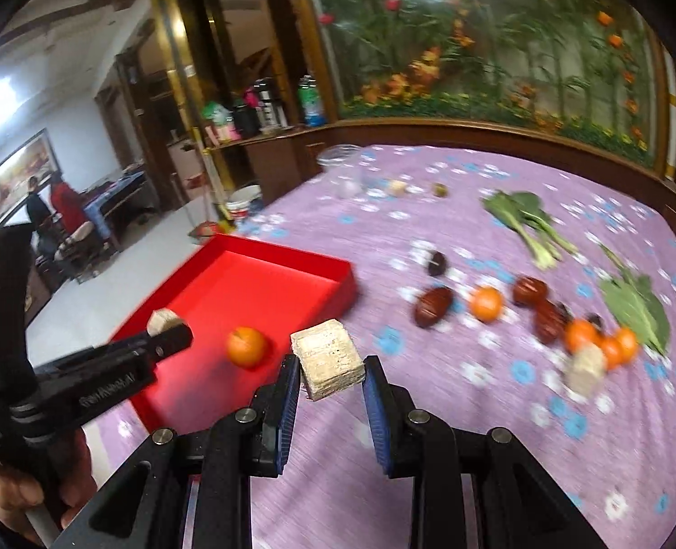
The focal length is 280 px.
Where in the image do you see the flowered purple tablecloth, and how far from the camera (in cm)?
[528,430], 14.5 cm

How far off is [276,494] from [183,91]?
2.52 metres

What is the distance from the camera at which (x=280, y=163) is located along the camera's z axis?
157.3 cm

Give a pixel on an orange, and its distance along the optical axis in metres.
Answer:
(247, 347), 0.220 metres

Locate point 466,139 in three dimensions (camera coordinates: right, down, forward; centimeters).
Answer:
(59.5, -62.9, 107.6)

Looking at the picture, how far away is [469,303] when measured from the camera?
255mm

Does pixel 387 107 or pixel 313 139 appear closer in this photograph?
pixel 387 107

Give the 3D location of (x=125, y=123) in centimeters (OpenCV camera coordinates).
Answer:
(-356.2, -265.7, 315.0)

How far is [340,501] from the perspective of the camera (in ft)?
0.46

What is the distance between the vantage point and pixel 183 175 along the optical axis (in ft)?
12.19

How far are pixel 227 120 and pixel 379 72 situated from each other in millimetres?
1073

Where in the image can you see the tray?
[346, 272]

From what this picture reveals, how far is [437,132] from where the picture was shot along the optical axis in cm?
113.4

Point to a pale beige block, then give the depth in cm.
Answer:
(330, 361), 10.5 cm

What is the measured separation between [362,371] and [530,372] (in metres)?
0.17

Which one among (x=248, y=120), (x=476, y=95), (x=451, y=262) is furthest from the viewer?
(x=248, y=120)

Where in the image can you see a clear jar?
(346, 164)

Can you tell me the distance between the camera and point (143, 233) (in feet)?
9.70

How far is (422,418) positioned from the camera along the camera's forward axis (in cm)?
7.0

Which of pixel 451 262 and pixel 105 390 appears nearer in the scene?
pixel 105 390

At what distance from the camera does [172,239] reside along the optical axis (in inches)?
99.14

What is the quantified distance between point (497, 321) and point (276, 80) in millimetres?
1959
